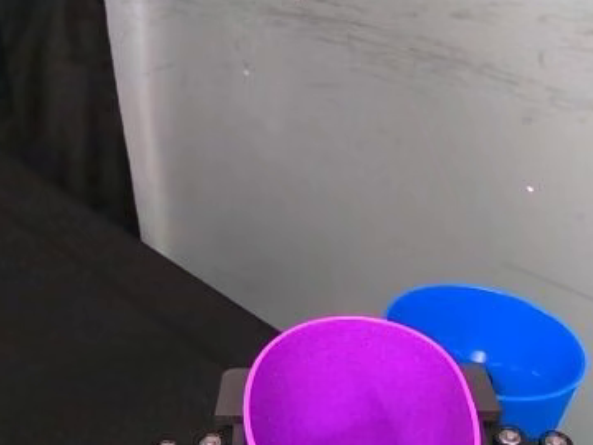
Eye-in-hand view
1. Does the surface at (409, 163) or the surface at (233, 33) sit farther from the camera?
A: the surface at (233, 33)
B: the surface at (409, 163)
A
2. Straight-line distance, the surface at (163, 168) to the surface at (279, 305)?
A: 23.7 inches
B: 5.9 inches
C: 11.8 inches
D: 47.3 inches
C
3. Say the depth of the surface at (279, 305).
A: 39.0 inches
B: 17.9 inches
A
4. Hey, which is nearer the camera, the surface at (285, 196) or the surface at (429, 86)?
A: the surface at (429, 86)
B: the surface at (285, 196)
A
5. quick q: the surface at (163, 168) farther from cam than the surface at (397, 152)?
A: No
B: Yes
B
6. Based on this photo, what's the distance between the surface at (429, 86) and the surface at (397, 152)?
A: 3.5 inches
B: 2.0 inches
A
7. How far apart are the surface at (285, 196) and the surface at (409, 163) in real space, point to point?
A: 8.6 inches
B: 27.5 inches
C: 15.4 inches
A
